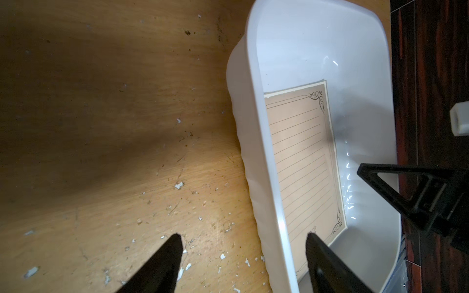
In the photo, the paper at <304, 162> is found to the right of the gripper.
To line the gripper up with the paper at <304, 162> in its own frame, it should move 9.5 centimeters to the right and 3.7 centimeters down.
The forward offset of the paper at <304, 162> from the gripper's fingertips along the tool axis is 14.3 centimeters.
